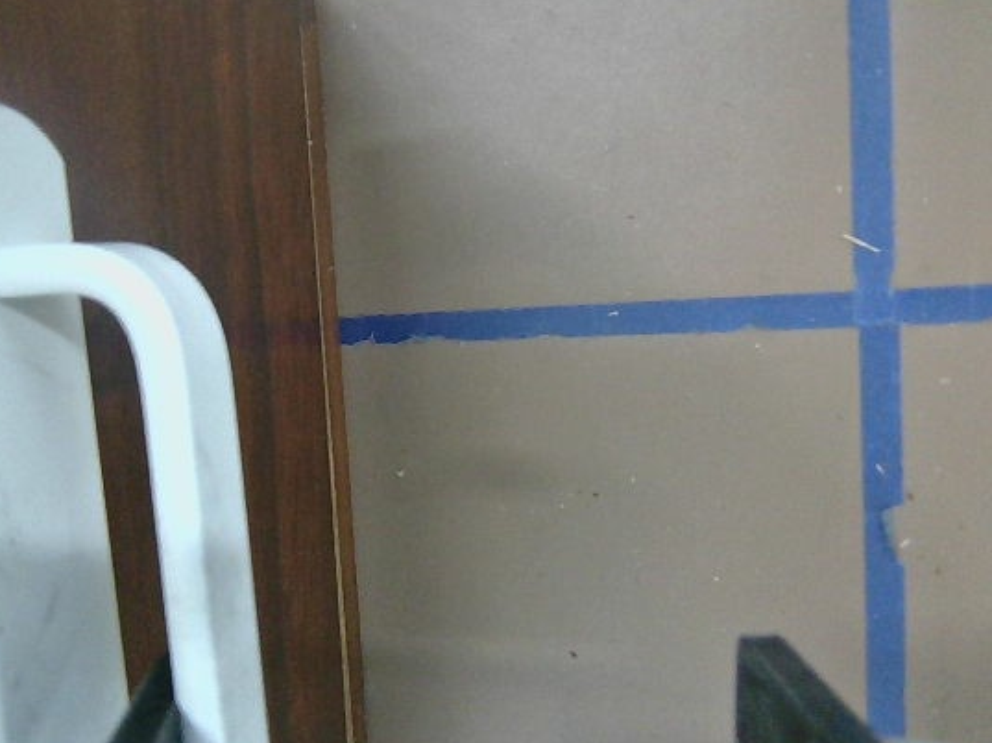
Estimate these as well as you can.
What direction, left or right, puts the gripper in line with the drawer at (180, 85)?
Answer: Relative to the end effector, the drawer at (180, 85) falls on the left.
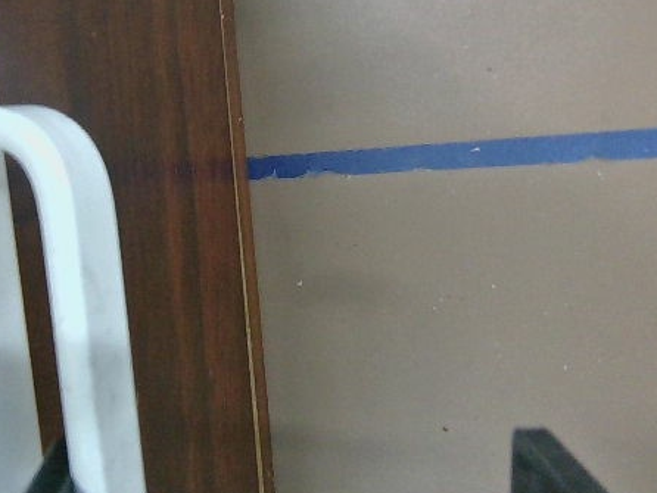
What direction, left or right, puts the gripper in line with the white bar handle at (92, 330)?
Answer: Relative to the end effector, the white bar handle at (92, 330) falls on the left.
